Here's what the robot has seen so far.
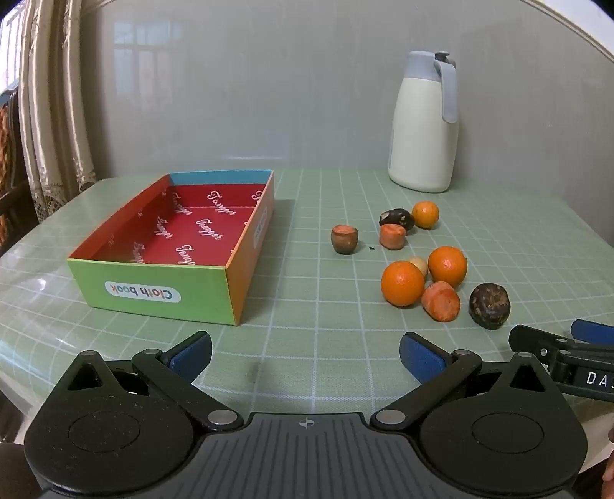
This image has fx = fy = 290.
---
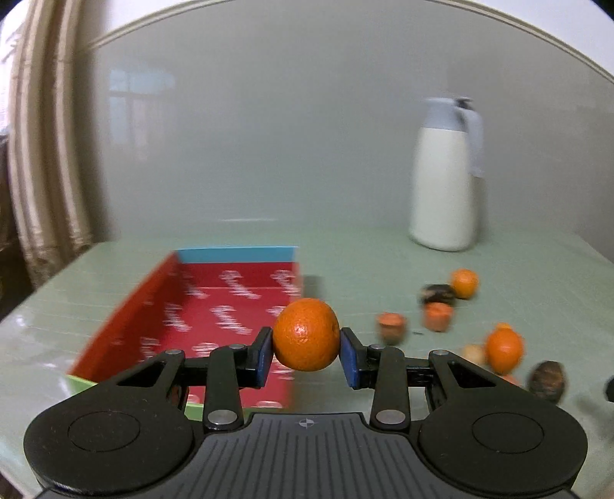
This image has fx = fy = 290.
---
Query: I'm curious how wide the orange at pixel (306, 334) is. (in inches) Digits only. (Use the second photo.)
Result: 1.2
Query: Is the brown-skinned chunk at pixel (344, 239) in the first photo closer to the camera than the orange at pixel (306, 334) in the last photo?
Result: no
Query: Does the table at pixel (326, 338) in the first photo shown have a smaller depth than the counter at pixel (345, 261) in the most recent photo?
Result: yes
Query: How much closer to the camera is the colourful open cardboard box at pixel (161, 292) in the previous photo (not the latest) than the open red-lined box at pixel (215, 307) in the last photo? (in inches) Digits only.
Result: 5.0
